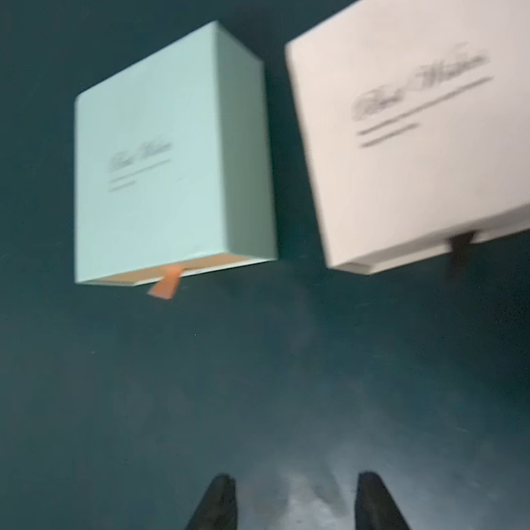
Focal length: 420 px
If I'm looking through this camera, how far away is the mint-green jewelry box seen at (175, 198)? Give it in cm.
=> about 17.8 centimeters
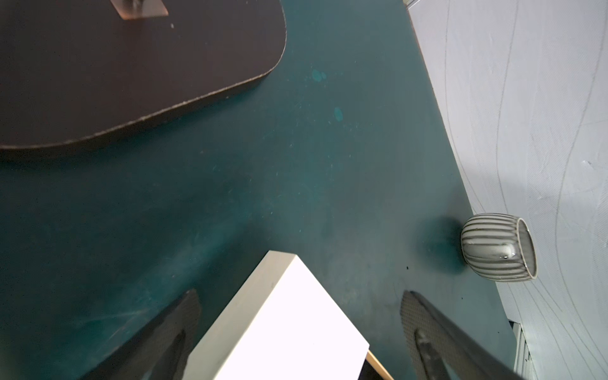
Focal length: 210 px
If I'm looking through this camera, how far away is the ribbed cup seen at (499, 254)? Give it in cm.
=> about 29.8 centimeters
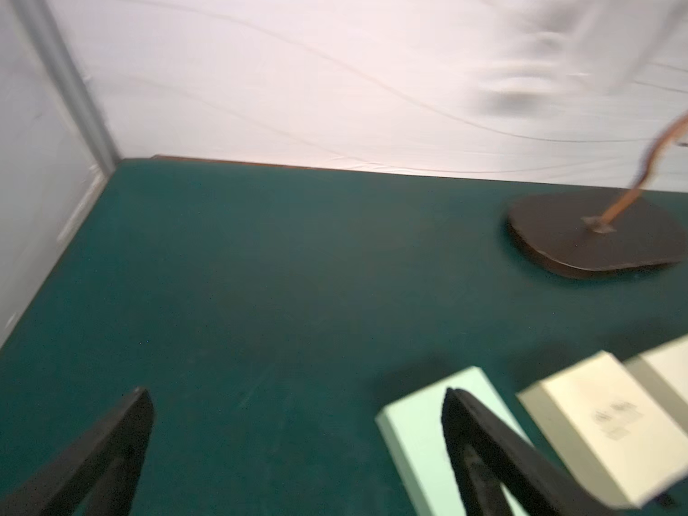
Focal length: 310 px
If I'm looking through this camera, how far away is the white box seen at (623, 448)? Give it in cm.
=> about 22.4 centimeters
